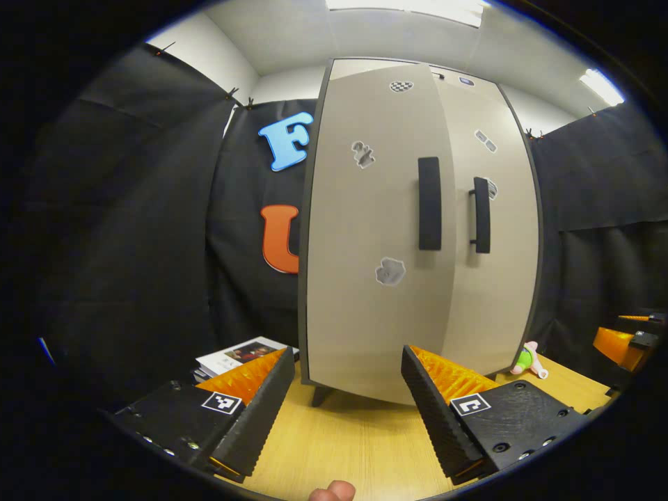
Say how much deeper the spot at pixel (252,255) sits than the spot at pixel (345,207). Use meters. About 0.52 m.
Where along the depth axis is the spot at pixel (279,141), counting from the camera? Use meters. I'd estimate 0.92 m.
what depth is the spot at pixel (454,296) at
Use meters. Maybe 0.26 m.
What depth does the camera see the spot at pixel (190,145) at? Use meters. The camera is 0.68 m from the spot at pixel (190,145).
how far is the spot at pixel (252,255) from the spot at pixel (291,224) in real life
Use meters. My estimate is 0.21 m.
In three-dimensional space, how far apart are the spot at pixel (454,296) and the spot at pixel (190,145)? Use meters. Approximately 1.05 m.
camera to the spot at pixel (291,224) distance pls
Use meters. Its depth is about 0.85 m.
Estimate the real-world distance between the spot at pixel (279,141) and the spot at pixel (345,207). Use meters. Somewhere around 0.82 m.
